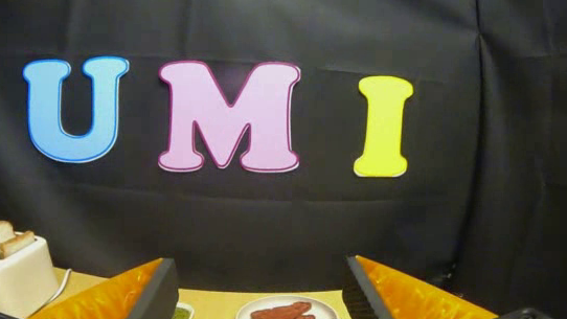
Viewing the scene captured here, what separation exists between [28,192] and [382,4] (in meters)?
1.116

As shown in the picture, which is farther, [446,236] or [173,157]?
[446,236]

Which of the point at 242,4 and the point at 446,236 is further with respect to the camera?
the point at 446,236

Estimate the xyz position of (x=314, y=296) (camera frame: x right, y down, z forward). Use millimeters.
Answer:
(75, 373, 751)

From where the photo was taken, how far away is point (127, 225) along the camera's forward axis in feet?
2.545

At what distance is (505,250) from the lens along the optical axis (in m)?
0.759

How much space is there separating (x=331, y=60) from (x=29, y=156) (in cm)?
83.4

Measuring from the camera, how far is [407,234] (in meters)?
0.870

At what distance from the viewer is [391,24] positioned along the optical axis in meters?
0.805

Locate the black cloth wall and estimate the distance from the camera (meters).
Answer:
[236, 213], 0.805 meters

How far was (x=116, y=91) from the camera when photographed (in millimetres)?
739

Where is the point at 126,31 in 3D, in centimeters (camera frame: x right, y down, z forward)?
(-38.8, -35.3, 72.5)

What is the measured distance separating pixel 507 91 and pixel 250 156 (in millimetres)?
720

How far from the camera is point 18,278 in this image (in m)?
0.466

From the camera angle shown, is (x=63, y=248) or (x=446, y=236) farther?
(x=446, y=236)

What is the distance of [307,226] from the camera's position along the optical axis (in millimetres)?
829

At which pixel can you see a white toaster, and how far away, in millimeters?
[10,275], 446 millimeters

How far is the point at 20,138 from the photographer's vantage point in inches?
28.14

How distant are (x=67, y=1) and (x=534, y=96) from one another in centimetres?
126.8
